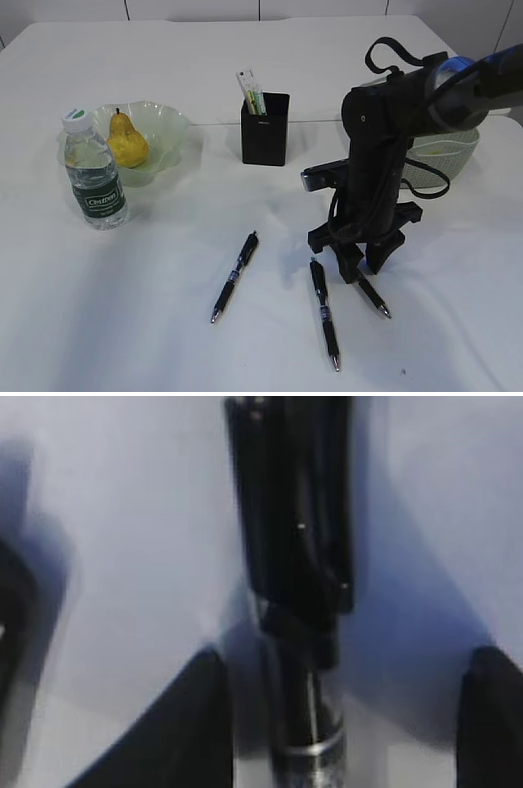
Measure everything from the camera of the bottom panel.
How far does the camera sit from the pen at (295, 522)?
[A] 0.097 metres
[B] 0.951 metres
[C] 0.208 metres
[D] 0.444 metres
A
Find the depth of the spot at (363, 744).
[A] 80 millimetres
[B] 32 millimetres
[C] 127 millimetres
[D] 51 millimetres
C
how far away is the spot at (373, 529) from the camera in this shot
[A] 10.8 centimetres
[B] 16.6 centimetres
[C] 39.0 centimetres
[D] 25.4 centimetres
A
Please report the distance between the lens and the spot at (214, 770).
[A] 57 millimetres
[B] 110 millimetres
B
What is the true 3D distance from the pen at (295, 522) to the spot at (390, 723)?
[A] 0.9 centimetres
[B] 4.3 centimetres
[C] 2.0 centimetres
B
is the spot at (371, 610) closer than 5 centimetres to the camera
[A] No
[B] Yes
A
